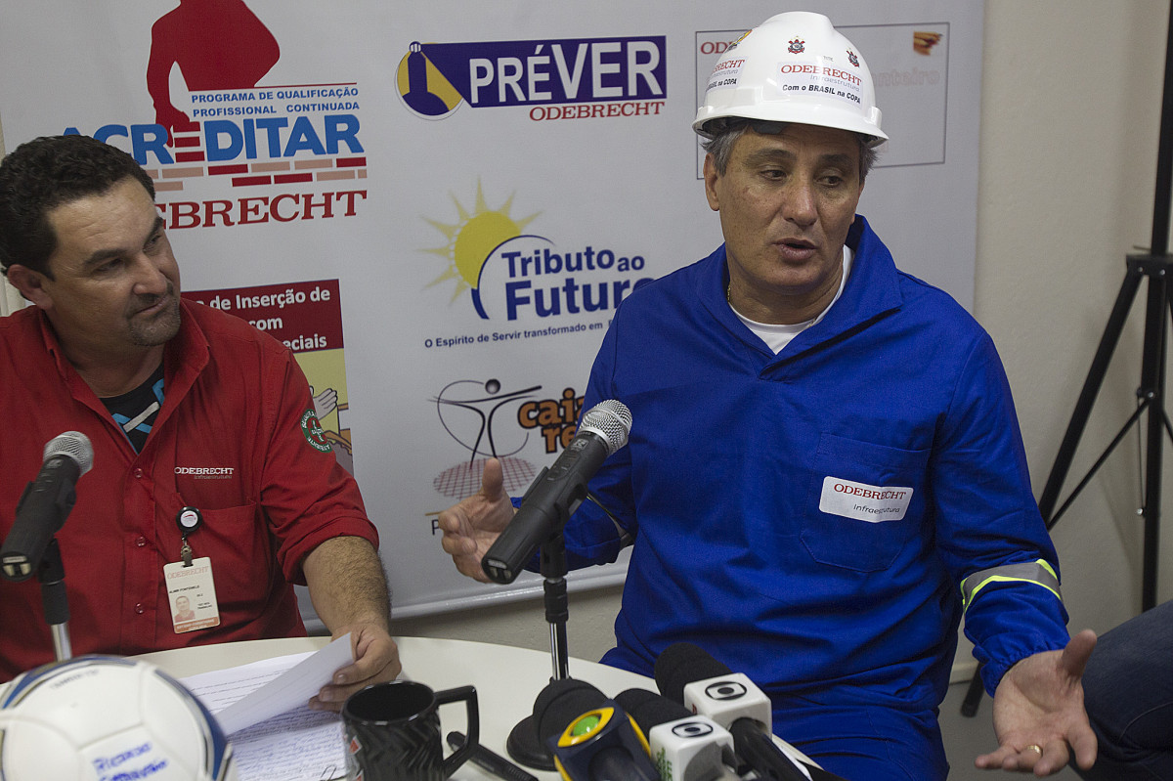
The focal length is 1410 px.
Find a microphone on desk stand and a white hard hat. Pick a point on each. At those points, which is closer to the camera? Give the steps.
Microphone on desk stand: pixel (547, 536), depth ≈ 130.6 cm
White hard hat: pixel (793, 78), depth ≈ 170.6 cm
Depths: 130.6 < 170.6
Closer: microphone on desk stand
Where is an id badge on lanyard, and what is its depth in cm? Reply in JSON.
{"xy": [190, 581], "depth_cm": 182.6}
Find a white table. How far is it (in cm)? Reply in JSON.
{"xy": [440, 672], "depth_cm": 158.6}
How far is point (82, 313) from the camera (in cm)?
184.8
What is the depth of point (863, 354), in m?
1.750
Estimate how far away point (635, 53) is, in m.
2.442
